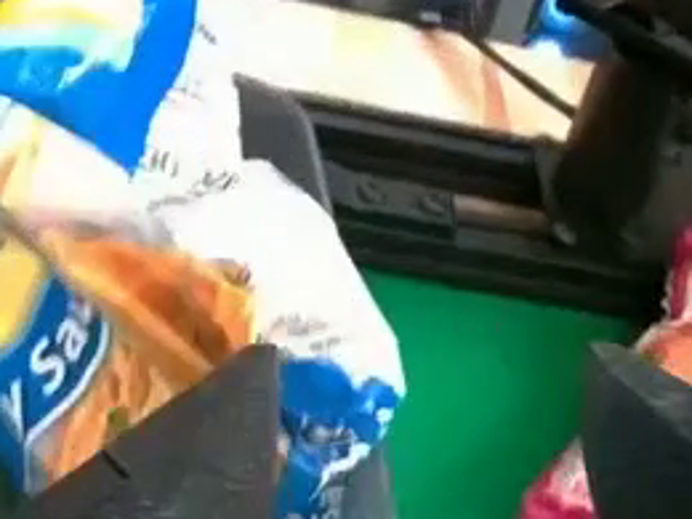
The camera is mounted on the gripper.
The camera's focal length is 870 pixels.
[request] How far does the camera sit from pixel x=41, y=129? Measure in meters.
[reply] 0.093 meters
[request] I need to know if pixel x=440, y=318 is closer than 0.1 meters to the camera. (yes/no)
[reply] No
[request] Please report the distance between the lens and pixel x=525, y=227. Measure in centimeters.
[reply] 28.2 centimeters
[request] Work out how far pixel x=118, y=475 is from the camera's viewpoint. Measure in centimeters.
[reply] 7.4 centimeters
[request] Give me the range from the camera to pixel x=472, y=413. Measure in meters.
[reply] 0.235 meters
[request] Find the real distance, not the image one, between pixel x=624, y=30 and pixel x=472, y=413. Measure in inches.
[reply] 4.5 inches
